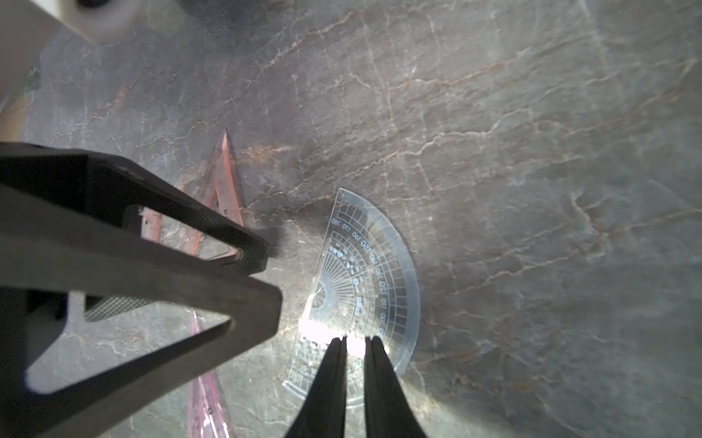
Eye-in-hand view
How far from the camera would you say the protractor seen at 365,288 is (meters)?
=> 0.118
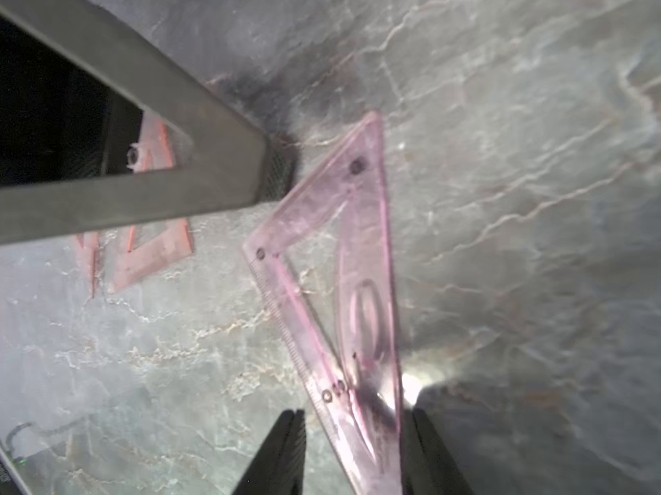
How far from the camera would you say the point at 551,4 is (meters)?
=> 0.072
